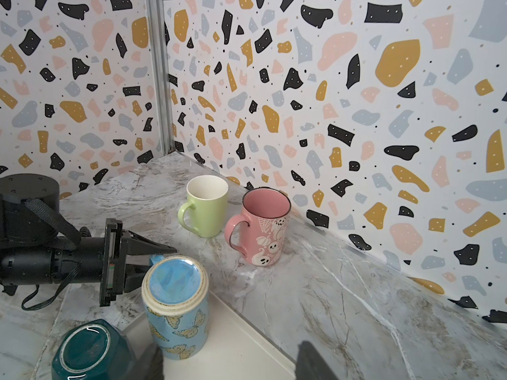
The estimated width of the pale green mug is 8 centimetres.
